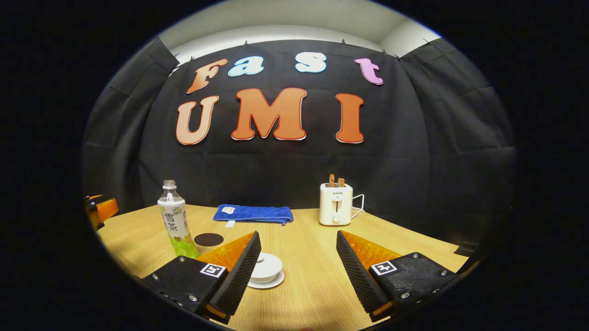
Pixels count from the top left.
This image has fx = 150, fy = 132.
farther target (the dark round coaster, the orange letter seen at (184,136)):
orange letter
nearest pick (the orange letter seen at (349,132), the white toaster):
white toaster
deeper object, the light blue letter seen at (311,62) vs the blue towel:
light blue letter
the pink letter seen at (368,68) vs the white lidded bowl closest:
white lidded bowl
